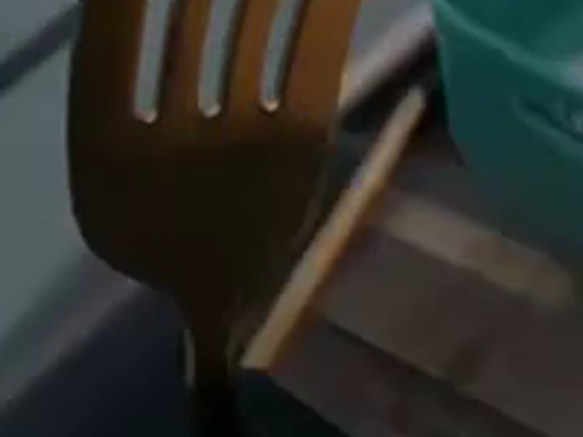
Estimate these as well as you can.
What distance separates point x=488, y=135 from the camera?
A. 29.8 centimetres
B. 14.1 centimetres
A

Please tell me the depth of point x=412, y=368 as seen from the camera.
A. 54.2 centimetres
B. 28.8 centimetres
B

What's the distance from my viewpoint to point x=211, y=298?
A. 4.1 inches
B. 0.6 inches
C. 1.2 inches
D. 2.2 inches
A

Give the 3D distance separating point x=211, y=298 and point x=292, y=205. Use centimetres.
1.4 centimetres.

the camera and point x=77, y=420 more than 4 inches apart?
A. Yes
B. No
A

